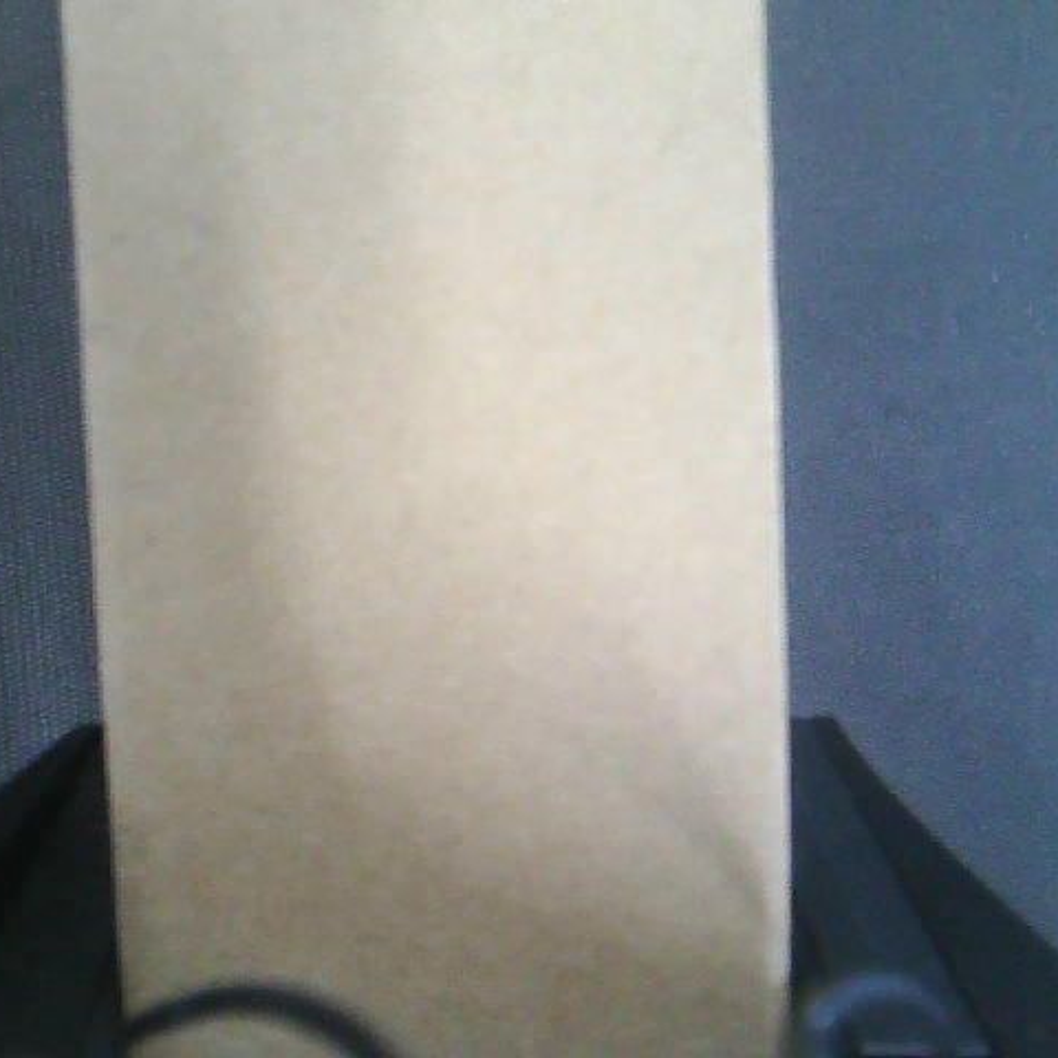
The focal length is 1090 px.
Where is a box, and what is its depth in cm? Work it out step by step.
Location: (419, 486)
Edges: (96, 539), (779, 517)
Span in the image = sqrt((779 - 96)^2 + (539 - 517)^2) = 683 px
True span: about 4.9 cm
Distance from the camera = focal length * true span / span in the image = 1090 * 4.9 / 683 = 7.8 cm
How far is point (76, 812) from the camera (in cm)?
8.8
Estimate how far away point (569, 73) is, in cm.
8.0
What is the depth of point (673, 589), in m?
0.078
